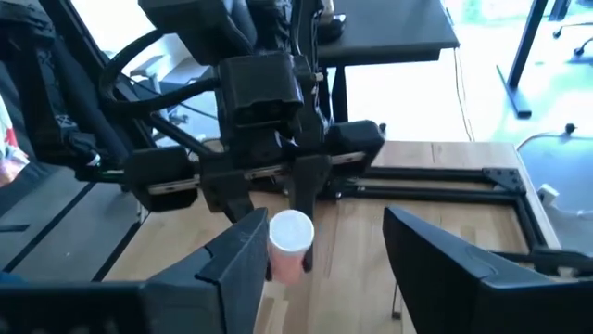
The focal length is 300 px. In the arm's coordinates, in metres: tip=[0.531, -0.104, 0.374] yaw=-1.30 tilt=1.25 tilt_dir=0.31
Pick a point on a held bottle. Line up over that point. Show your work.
Held bottle: at (291, 236)
Going straight down, the gripper lands: below the image
Error right in the image ~ -0.023 m
Error up in the image ~ 0.036 m
Image right, in the arm's axes = (cos(yaw), sin(yaw)) = (cos(-1.30), sin(-1.30)) = (0.267, -0.964)
Image up, in the arm's axes = (-sin(yaw), cos(yaw)) = (0.964, 0.267)
Move = error right * image right + error up * image up = -0.023 * (0.267, -0.964) + 0.036 * (0.964, 0.267) = (0.029, 0.032) m
New position = tip + move = (0.531, -0.104) + (0.029, 0.032) = (0.560, -0.072) m
Distance to move = sqrt(0.029**2 + 0.032**2) = 0.043 m
Lined up before moving (within 0.02 m)? 0.043 >= 0.02, so no
